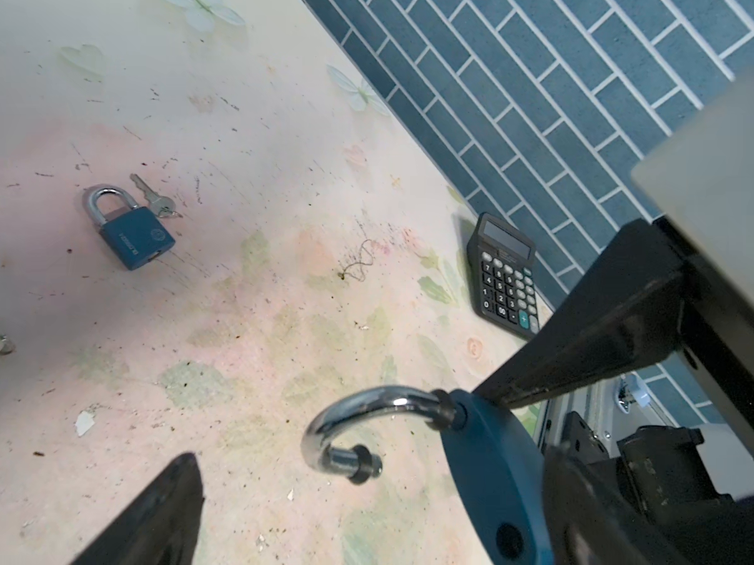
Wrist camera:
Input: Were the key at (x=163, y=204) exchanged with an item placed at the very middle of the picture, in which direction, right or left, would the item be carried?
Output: left
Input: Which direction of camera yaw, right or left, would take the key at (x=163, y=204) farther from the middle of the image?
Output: right
